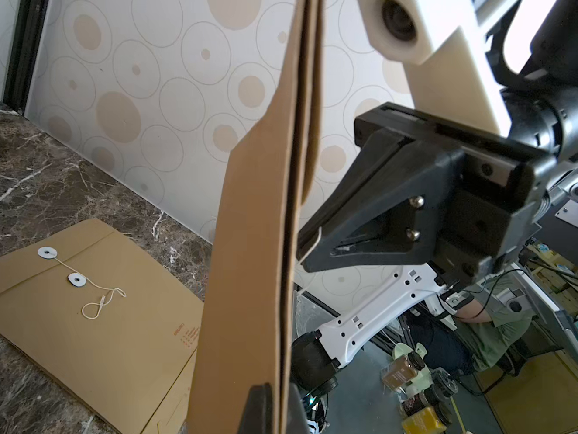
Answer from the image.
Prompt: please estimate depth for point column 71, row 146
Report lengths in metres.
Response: Maybe 0.703m.

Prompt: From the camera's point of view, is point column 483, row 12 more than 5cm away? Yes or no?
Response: yes

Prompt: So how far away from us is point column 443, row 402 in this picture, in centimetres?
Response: Roughly 65.8cm from the viewpoint.

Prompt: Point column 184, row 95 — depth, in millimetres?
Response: 643mm, roughly.

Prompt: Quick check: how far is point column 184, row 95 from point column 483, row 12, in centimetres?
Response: Close to 63.0cm.

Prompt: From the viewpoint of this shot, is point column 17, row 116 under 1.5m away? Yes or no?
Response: yes

